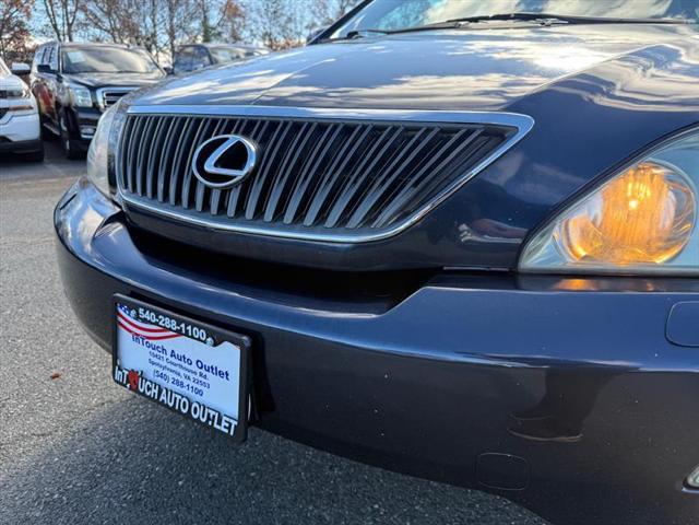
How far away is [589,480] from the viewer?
1.07m

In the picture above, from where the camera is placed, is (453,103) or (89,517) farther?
(89,517)

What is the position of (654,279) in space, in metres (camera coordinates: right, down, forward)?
(0.54, 0.03, 1.07)

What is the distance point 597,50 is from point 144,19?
22217mm

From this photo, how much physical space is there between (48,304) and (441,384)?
269cm

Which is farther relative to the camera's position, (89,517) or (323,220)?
(89,517)

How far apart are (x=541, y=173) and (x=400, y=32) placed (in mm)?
1488

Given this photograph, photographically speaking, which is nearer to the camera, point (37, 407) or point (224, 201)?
point (224, 201)

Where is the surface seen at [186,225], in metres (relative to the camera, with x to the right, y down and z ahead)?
(-0.41, -0.09, 1.52)

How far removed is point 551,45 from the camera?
1.66 m

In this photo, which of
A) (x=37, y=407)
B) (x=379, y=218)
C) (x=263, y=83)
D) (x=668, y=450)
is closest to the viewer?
(x=668, y=450)

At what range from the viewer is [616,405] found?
1005mm

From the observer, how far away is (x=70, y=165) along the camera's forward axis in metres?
7.88

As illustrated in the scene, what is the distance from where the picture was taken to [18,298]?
322 centimetres

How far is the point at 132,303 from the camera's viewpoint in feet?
4.83

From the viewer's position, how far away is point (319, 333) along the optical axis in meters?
1.17

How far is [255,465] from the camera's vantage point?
1.93 metres

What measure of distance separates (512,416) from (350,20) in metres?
2.44

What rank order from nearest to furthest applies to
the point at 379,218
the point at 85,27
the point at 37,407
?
the point at 379,218 → the point at 37,407 → the point at 85,27

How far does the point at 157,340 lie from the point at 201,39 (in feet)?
80.7

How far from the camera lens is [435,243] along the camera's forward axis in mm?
1187

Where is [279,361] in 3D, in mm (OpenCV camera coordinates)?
(-143, 201, 1234)

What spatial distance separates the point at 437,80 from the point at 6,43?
22306 millimetres
